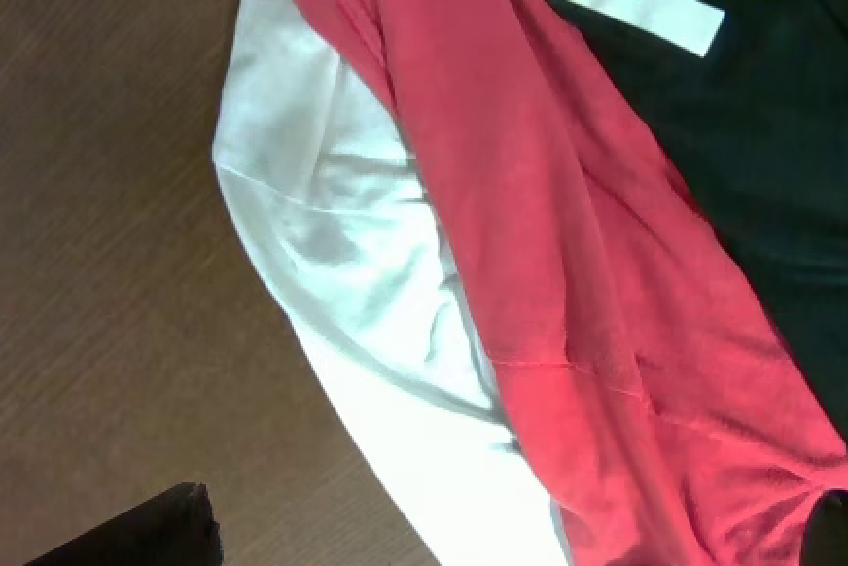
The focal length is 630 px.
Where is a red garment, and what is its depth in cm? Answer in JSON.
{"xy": [681, 444], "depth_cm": 22.6}
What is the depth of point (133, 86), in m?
0.24
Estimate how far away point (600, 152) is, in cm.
21.9
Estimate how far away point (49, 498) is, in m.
0.28
